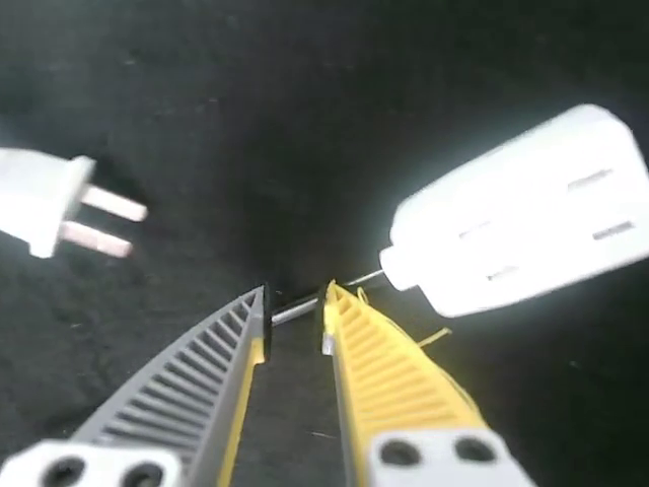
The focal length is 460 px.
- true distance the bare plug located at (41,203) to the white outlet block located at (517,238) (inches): 4.1
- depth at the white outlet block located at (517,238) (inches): 3.9
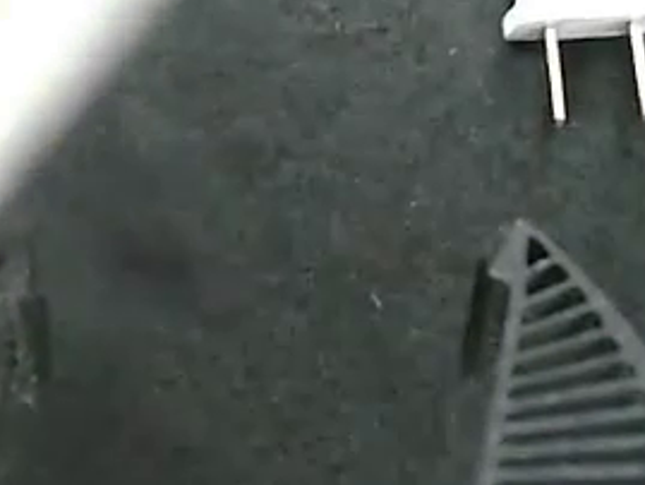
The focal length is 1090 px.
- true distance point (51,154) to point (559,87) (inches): 3.2
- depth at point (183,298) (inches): 6.3
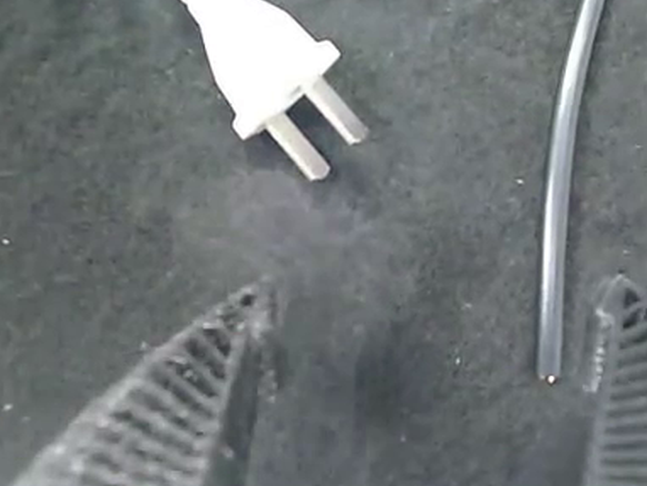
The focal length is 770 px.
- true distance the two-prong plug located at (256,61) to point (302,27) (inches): 0.8
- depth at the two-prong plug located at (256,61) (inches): 5.6
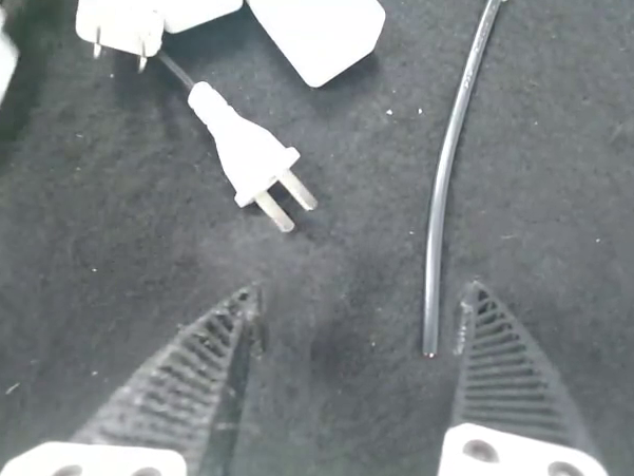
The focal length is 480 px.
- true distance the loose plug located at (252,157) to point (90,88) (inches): 2.6
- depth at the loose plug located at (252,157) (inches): 5.7
